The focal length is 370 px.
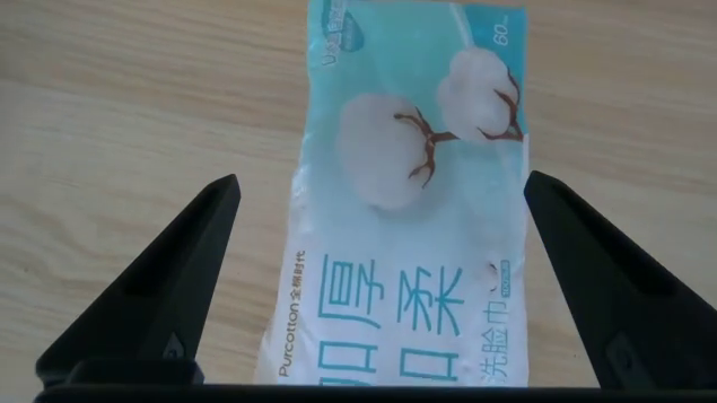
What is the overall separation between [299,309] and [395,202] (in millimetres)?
58

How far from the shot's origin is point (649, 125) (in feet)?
0.795

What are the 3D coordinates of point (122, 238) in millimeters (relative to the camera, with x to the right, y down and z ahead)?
(-135, 21, 210)

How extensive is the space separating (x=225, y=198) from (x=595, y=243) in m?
0.099

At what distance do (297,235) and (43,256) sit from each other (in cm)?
16.3

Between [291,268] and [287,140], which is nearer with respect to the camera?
[291,268]

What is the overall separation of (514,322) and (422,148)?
0.264 feet

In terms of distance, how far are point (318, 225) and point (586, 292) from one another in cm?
9.5

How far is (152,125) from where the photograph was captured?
227 millimetres

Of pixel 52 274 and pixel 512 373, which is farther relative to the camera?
pixel 52 274

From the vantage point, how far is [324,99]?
0.544 ft

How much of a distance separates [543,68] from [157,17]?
26.5 centimetres

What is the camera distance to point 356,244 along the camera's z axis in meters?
0.149

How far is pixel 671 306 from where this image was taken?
0.235ft

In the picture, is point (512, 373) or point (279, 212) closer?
point (512, 373)

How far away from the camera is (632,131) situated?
0.241 m

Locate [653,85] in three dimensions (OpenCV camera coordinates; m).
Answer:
(0.203, -0.080, 0.251)

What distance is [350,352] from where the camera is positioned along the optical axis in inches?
5.41

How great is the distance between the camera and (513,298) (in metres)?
0.148

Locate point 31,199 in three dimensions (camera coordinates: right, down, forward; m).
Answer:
(-0.191, -0.001, 0.213)

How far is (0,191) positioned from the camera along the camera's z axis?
0.213m
